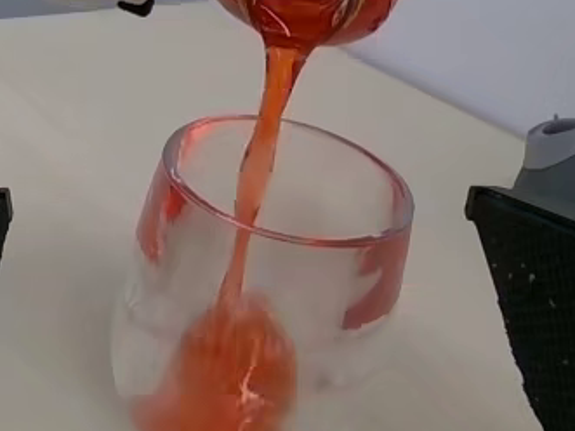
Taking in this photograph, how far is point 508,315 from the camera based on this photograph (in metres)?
0.10

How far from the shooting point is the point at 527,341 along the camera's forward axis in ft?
0.31

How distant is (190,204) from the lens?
14.7 cm

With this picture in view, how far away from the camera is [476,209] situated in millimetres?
105

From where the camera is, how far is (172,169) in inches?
5.92

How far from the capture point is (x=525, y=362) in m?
0.10

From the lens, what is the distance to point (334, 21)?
0.16 metres
